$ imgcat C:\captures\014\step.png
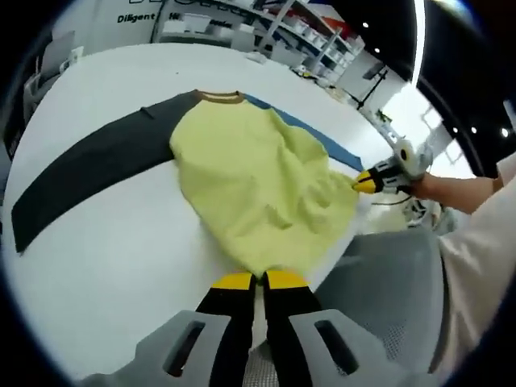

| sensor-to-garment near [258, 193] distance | 22.4 cm |
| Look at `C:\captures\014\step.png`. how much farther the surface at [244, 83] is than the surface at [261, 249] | 29.5 cm |
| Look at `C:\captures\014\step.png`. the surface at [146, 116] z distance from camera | 22.8 cm |
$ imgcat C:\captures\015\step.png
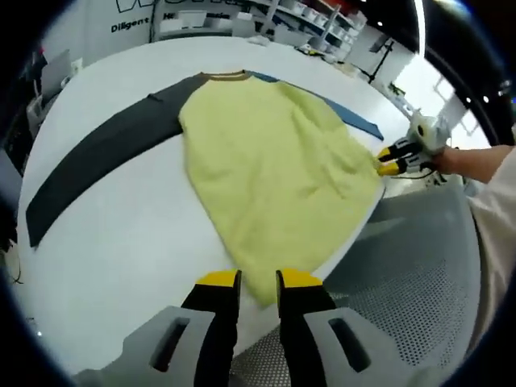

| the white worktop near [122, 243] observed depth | 12.0 cm |
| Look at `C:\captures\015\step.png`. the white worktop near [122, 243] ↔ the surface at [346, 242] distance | 25.7 cm |
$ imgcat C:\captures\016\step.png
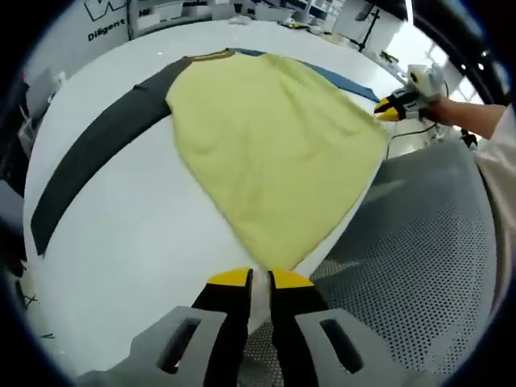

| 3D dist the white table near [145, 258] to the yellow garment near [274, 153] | 17.5 cm |
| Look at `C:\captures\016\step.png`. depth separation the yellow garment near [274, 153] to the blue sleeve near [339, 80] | 17.1 cm |
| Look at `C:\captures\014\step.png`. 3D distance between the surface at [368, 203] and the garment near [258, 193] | 34.5 cm |
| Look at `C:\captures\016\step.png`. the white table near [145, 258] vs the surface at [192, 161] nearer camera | the white table near [145, 258] |
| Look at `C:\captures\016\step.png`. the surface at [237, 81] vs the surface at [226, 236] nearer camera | the surface at [226, 236] |
